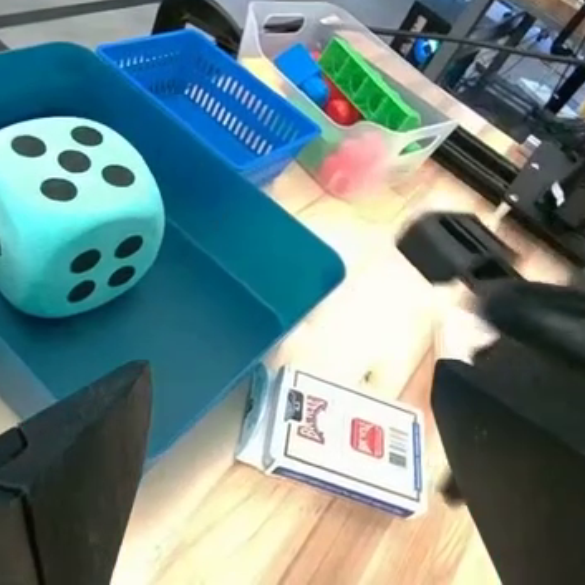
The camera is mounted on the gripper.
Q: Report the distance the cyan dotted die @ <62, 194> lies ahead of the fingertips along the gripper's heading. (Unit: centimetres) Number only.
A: 15.6
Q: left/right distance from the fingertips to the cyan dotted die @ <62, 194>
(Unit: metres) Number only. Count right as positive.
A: -0.100
